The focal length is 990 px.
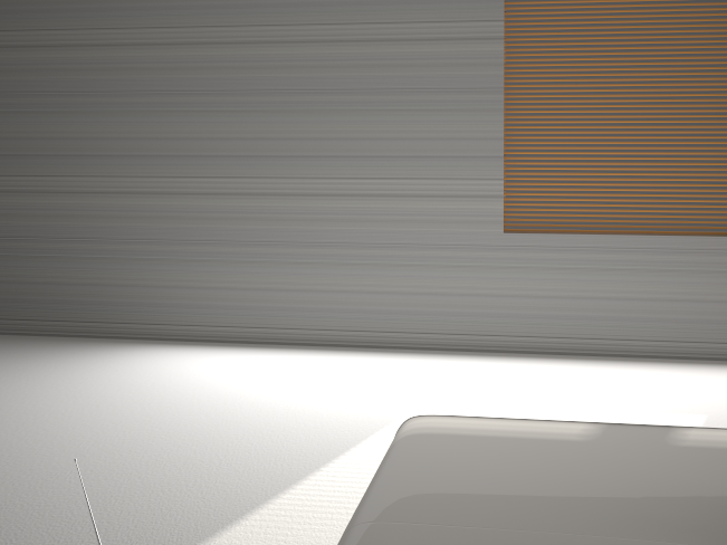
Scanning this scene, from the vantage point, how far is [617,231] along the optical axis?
5.39 meters

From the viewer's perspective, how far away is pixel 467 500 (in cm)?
188

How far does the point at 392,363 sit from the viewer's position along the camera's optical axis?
5.29 metres

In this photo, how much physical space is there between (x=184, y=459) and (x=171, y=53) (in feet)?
9.07

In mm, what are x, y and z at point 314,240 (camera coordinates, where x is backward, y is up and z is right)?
(-5642, 184, -279)

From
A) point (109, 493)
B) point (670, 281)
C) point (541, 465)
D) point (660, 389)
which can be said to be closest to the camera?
point (541, 465)

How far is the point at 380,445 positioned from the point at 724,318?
2.33 m

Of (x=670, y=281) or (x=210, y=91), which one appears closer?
(x=670, y=281)

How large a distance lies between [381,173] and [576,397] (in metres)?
1.70

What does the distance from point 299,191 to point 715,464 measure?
3.81 m

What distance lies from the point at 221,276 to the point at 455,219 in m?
1.40

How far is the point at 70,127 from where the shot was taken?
5.84 meters

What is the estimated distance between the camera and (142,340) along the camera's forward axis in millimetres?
5920

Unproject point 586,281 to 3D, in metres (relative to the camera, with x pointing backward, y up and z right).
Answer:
(-5.38, -0.05, 1.22)

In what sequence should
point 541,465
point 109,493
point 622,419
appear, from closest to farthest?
point 541,465 → point 109,493 → point 622,419

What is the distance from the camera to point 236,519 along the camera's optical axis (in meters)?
3.19

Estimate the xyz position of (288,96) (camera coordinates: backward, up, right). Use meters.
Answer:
(-5.56, 1.00, -0.43)

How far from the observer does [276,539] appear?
303 cm

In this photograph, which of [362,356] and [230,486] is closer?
[230,486]

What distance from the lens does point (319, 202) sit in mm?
5609

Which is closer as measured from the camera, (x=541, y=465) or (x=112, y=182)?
(x=541, y=465)

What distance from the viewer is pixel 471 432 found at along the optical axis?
229cm

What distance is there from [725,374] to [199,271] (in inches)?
115
